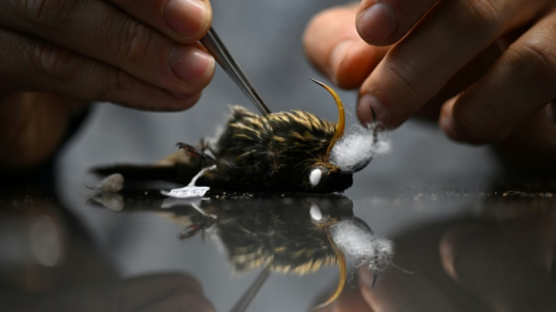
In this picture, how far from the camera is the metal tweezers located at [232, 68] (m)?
0.244 m
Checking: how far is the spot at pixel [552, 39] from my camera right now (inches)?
9.6 in
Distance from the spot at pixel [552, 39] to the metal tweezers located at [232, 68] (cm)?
11.2 cm
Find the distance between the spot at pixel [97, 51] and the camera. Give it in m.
0.240 m
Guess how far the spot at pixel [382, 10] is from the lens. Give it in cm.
22.4 cm
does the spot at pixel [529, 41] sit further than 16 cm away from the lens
Yes
